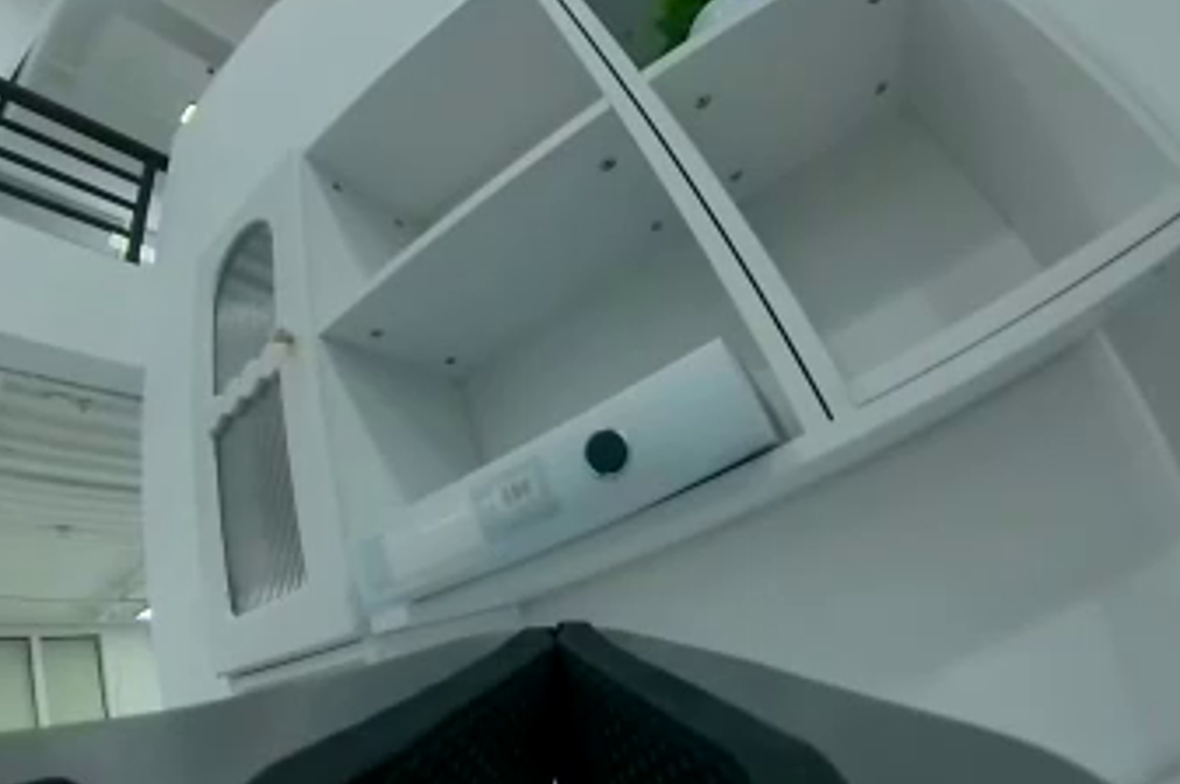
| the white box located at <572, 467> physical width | 6.7 cm |
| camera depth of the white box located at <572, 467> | 31.0 cm |
